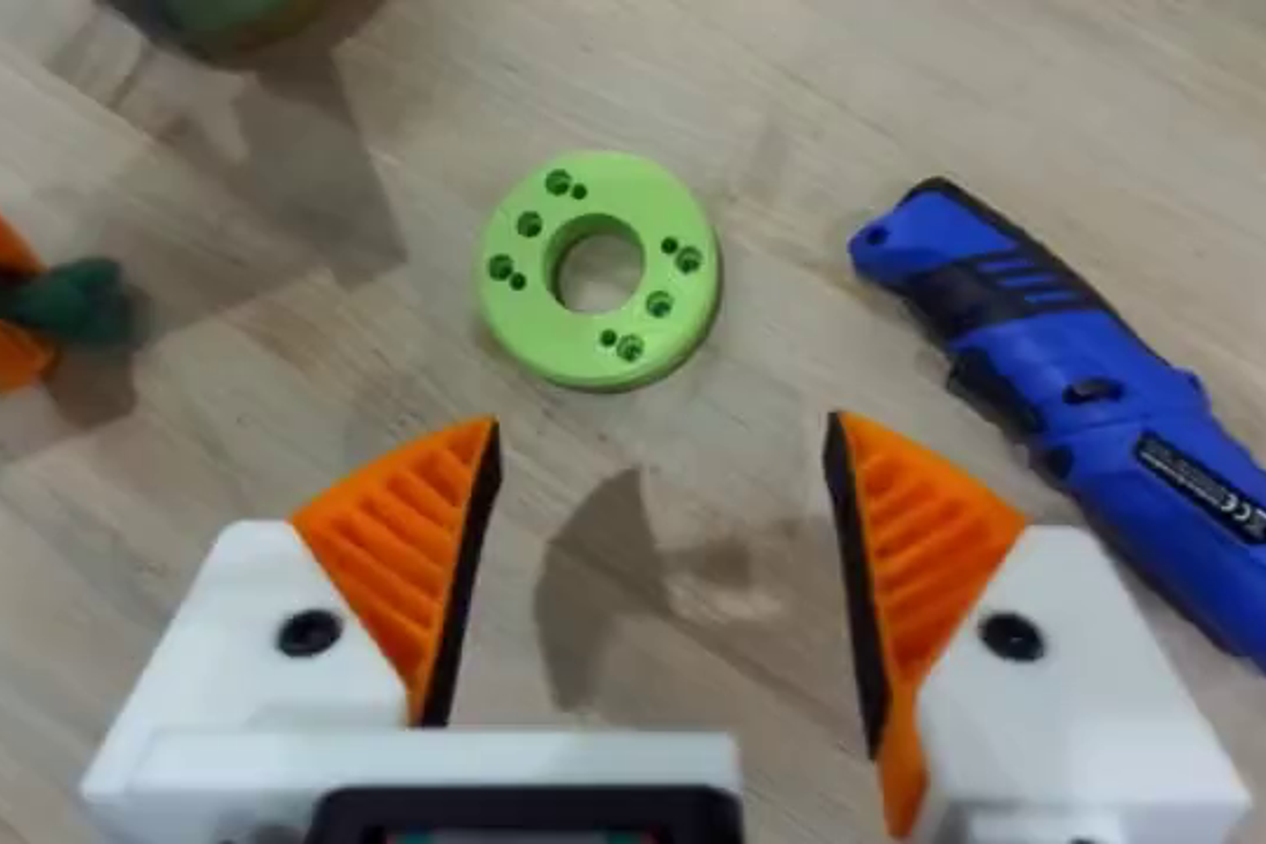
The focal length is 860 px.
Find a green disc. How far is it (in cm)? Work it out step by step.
Location: (601, 191)
Opposite edges: (477, 271), (718, 271)
Size in pixels = 718 − 477 = 241 px
Real size ≈ 8.8 cm
Depth = focal length × real size / size in pixels = 860 × 8.8 / 241 = 31.4 cm
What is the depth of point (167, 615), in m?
0.328
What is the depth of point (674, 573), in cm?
31.1
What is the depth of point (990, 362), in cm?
28.1
